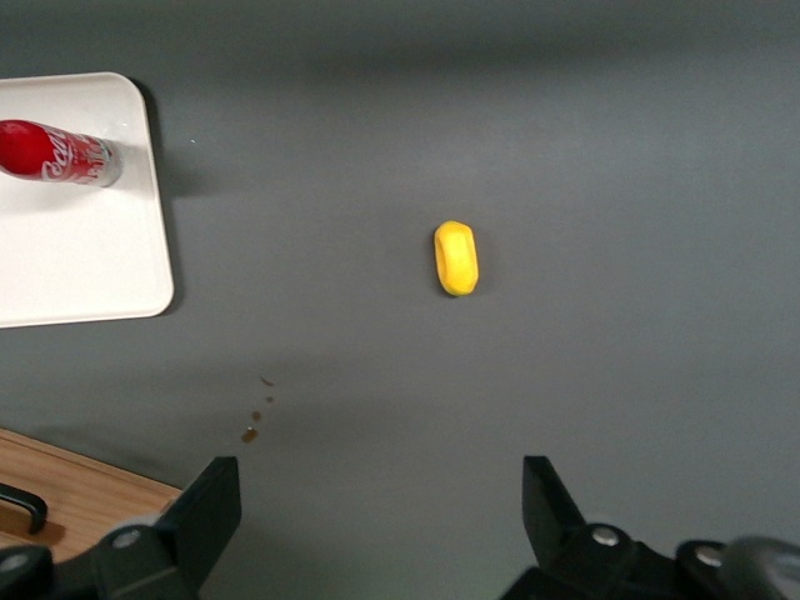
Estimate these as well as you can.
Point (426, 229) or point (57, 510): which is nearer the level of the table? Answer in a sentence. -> Of point (426, 229) and point (57, 510), point (426, 229) is lower.
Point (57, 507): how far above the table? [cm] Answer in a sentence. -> Measured up from the table, point (57, 507) is at 9.3 cm.
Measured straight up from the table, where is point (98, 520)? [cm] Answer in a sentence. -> Measured up from the table, point (98, 520) is at 9.2 cm.
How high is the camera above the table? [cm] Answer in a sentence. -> The camera is 55.8 cm above the table.
